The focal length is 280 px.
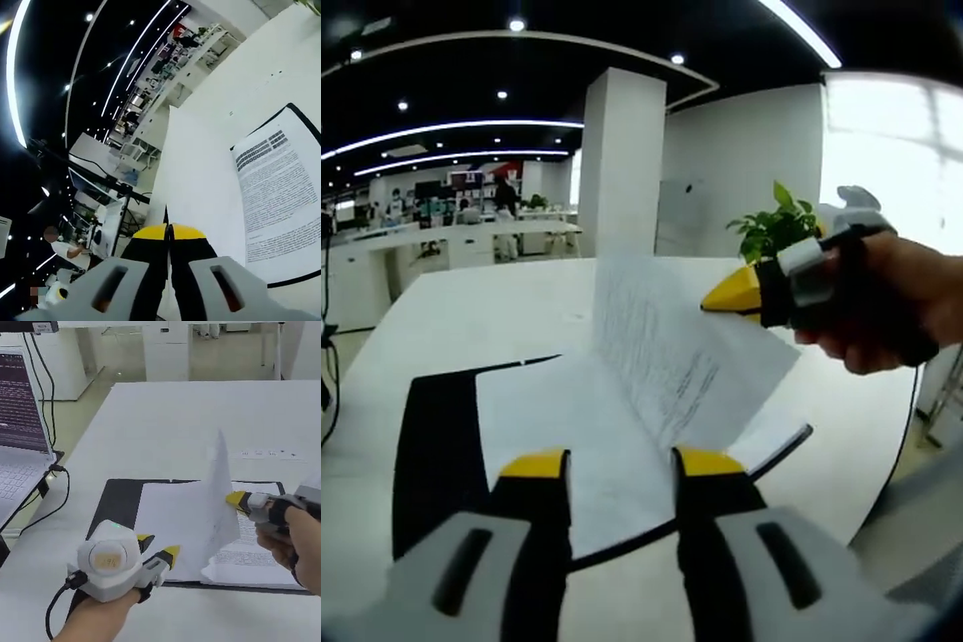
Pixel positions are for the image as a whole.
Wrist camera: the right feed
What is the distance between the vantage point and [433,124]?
2.839 metres

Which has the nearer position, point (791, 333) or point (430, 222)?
point (791, 333)

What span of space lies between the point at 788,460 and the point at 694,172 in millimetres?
3651

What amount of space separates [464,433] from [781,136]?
3212 millimetres

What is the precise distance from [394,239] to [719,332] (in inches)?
113.32

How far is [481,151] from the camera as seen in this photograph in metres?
4.852

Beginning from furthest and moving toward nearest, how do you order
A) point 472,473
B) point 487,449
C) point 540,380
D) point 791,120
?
point 791,120
point 540,380
point 487,449
point 472,473

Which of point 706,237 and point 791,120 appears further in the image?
point 706,237

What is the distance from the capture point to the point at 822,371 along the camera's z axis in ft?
1.519

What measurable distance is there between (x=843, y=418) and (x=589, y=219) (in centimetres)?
297.1

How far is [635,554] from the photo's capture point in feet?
0.561

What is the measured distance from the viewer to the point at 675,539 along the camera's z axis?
186mm

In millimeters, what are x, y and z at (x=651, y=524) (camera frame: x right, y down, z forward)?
(11, 172, 193)

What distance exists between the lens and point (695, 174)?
3.214 metres

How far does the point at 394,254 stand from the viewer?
208.8cm

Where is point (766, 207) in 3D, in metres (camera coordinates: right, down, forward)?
(1.283, -1.133, 2.492)

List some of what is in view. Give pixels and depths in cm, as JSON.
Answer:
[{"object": "lifted page", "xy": [667, 354], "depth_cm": 25.8}]

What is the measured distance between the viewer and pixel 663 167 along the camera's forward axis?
145.94 inches
